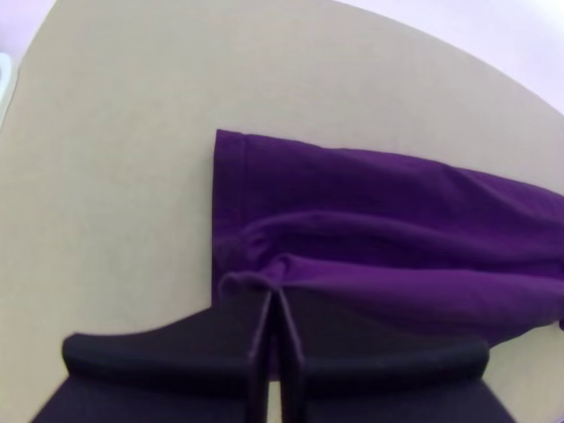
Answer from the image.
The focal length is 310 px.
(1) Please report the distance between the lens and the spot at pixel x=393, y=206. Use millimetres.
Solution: Approximately 247 millimetres
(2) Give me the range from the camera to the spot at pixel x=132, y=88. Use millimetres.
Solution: Approximately 242 millimetres
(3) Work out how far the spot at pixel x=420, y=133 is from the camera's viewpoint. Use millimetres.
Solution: Approximately 302 millimetres
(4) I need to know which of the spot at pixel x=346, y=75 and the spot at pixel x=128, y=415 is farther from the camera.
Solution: The spot at pixel x=346, y=75
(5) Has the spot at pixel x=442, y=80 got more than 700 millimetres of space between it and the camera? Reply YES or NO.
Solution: NO
